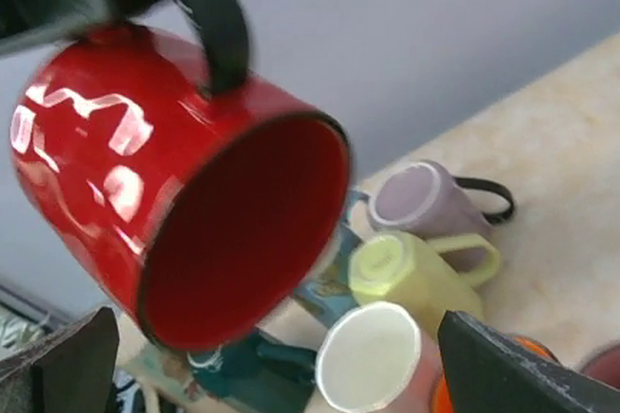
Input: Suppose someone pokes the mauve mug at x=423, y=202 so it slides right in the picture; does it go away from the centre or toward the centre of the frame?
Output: Away from the centre.
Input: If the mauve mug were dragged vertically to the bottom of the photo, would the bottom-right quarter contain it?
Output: Yes.
